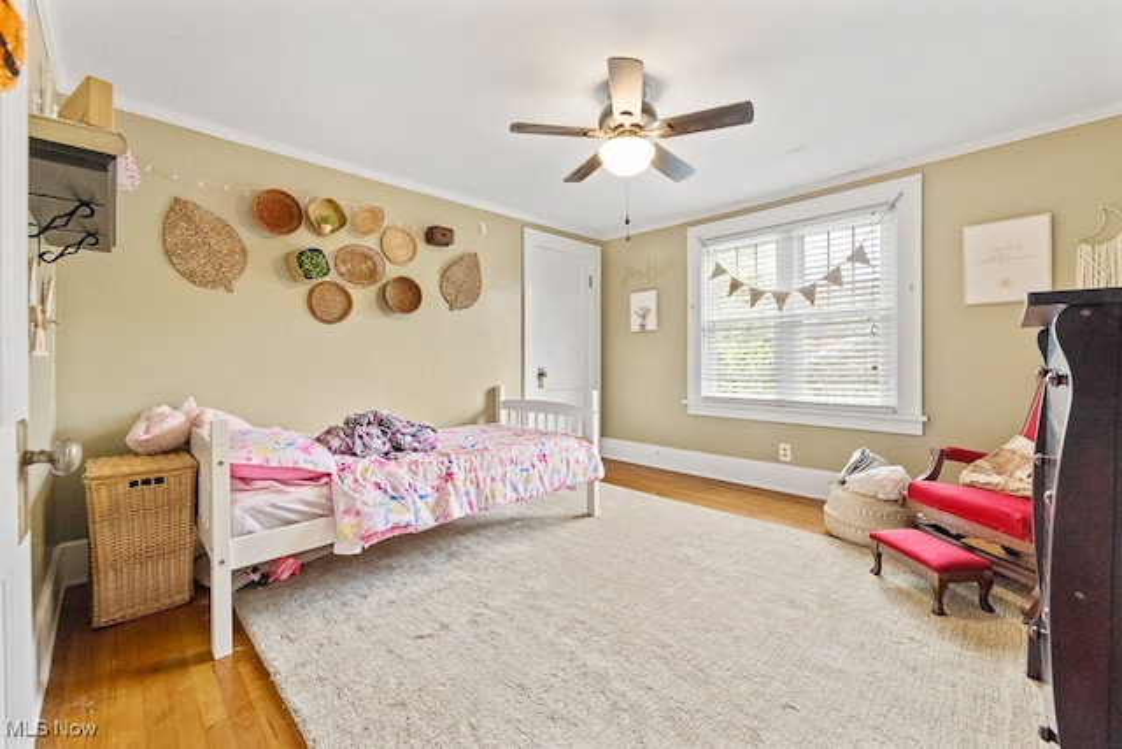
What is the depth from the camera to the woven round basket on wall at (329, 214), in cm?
317.2
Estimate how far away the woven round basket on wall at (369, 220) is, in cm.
338.1
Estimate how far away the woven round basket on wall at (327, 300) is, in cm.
322.0
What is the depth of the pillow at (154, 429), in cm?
227.3
